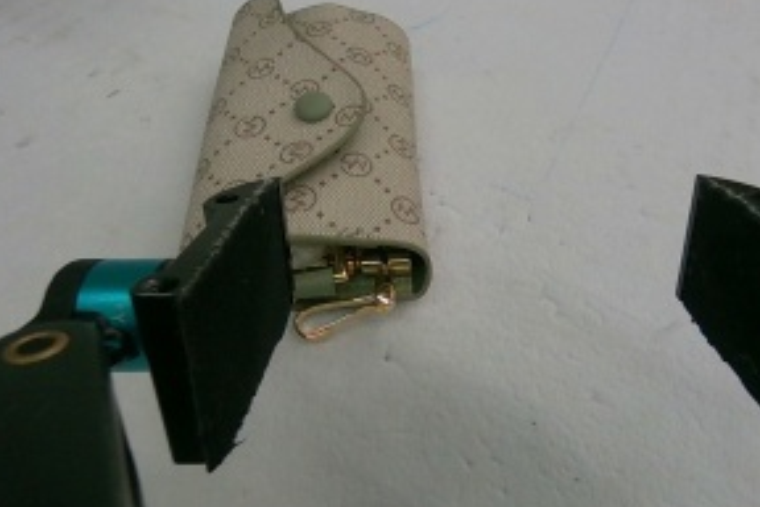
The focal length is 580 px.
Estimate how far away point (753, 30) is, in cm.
26.5
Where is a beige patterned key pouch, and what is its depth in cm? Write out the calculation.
Pixel: (310, 120)
Edge pixels: (204, 147), (421, 193)
Apparent size = sqrt((421 - 204)**2 + (193 - 147)**2) = 222 px
Actual size ~ 5.9 cm
Depth = focal length * actual size / apparent size = 580 * 5.9 / 222 = 15.4 cm
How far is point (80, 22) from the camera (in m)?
0.221
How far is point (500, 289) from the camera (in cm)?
16.2
